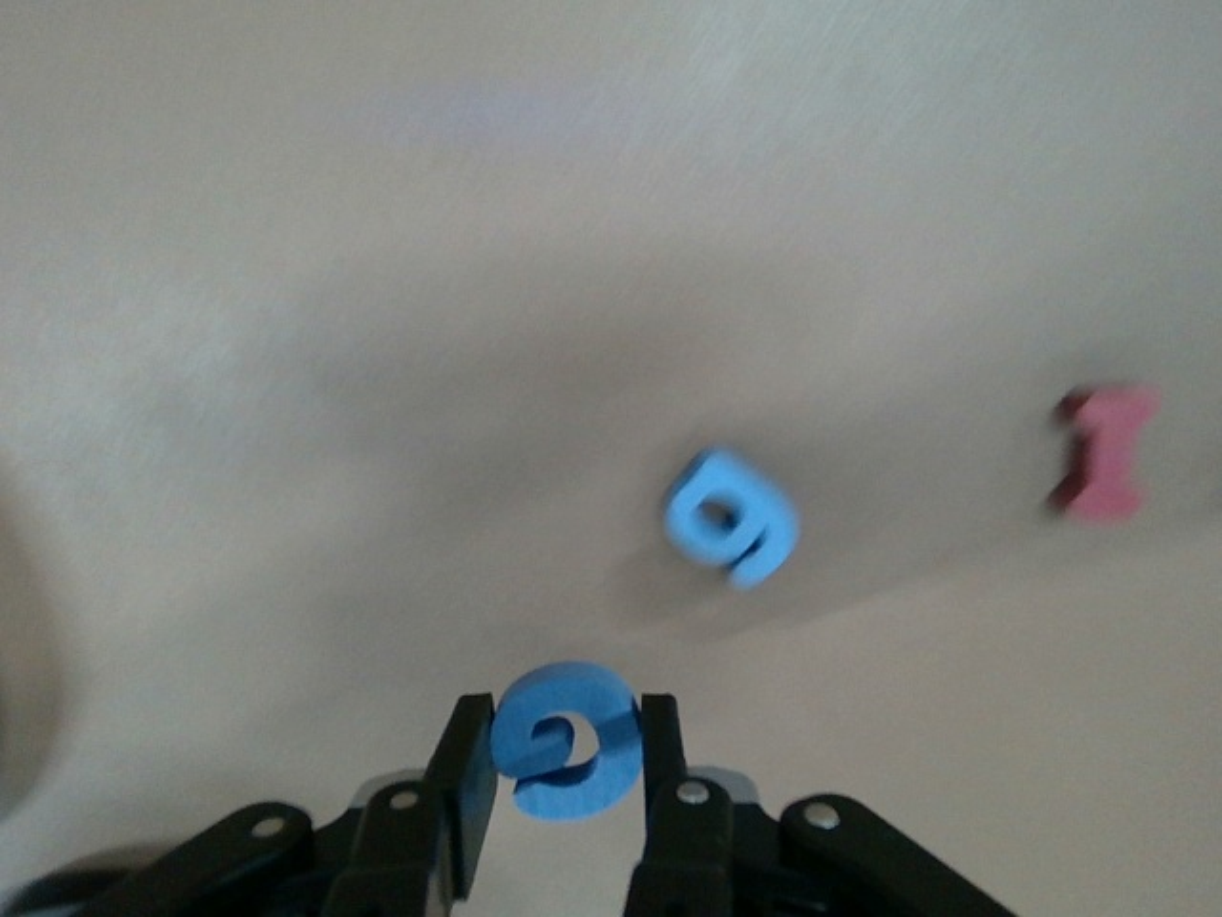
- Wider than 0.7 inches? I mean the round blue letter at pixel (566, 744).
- Yes.
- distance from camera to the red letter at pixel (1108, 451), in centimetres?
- I'd say 17.3 centimetres.
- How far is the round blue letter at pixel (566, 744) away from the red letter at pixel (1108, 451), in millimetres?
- They're about 141 millimetres apart.
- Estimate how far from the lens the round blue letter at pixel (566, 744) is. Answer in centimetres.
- Somewhere near 14.5 centimetres.
